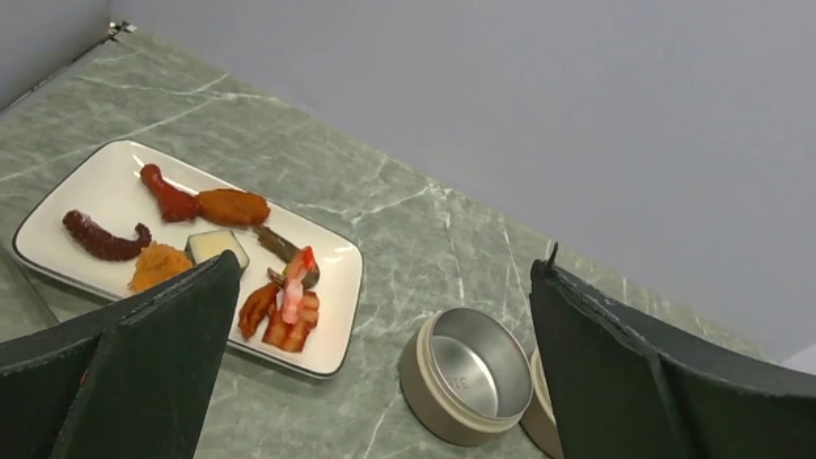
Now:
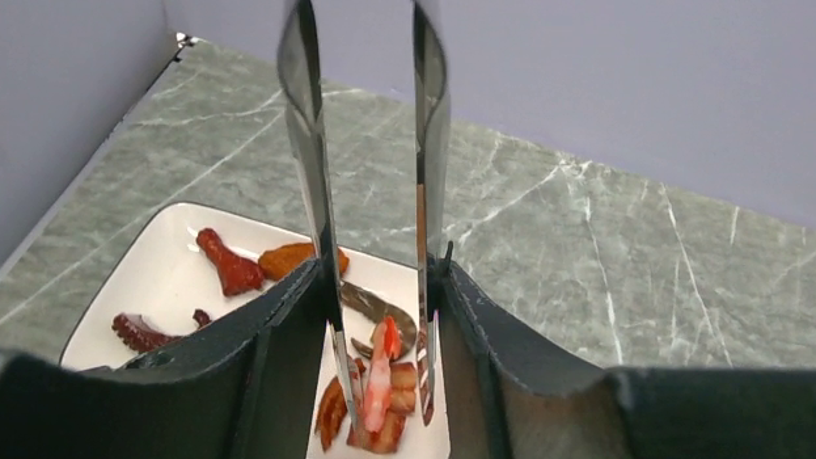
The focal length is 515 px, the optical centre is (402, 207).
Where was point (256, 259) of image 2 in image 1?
[194, 194]
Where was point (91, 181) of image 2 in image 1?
[32, 112]
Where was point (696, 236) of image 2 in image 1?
[522, 253]
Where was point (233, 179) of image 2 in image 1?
[167, 139]
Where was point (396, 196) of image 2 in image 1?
[303, 181]
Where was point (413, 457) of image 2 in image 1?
[314, 356]
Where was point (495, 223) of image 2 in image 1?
[379, 215]
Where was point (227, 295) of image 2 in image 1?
[164, 220]
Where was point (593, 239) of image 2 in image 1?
[451, 241]
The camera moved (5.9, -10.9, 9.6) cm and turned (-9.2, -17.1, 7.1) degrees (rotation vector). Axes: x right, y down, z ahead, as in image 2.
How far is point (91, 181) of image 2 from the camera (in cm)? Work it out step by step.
Same point in image 1: (32, 112)
Lens distortion: small
Corrected for the turn = (32, 112) rotated by (9.2, 17.1, -7.1) degrees = (209, 77)
Parallax in x = 209 − 91 = 118 px
Pixels from centre = 209 − 402 = -193 px
Depth = (focal length × move right − pixels from centre × move ahead) / parallax = (515 × 5.9 − (-193) × 9.6) / 118 = (3038.5 − (-1852.8)) / 118 = 4891.3 / 118 = 41.5 cm
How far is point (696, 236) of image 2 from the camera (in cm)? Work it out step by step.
Same point in image 1: (522, 253)
Lens distortion: small
Corrected for the turn = (522, 253) rotated by (9.2, 17.1, -7.1) degrees = (702, 143)
Parallax in y = 143 − 236 = -93 px
Pixels from centre = 143 − 207 = -64 px
Depth = (focal length × move down − pixels from centre × move ahead) / parallax = (515 × (-10.9) − (-64) × 9.6) / (-93) = (-5613.5 − (-614.4)) / (-93) = -4999.1 / (-93) = 53.8 cm
